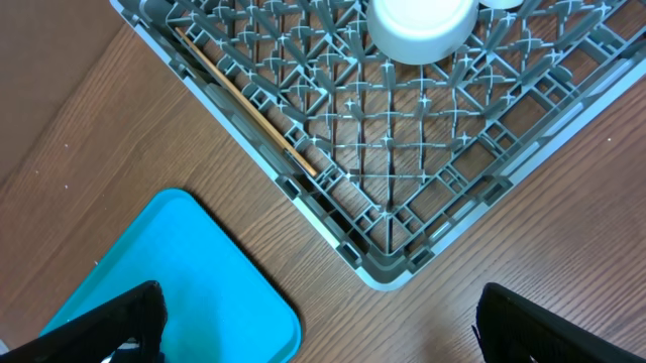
what is distance of the large grey plastic dish rack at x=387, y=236 to the camera
[A] 400 mm [B] 1306 mm [C] 2360 mm [D] 723 mm
[A] 400 mm
Estimate how far the large grey plastic dish rack sits to the left or right of the gripper tips.
[A] left 80 mm [B] right 80 mm
[B] right 80 mm
What is the small white cup at x=418, y=28's position relative to the fingertips, in the tool frame?
[A] left 93 mm, down 74 mm, forward 276 mm [B] right 93 mm, up 74 mm, forward 276 mm [C] left 93 mm, up 74 mm, forward 276 mm [D] right 93 mm, down 74 mm, forward 276 mm
[B] right 93 mm, up 74 mm, forward 276 mm
